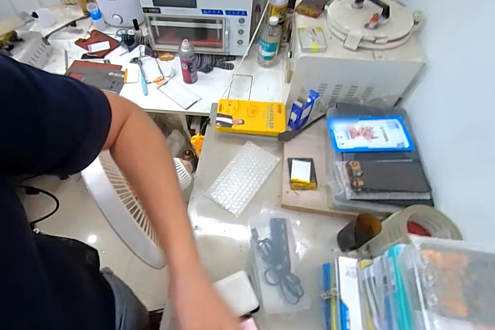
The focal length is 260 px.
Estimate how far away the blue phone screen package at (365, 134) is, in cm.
63.8
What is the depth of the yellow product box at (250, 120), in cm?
74.3
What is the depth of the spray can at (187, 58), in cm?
88.5
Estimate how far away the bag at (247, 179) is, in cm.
67.5
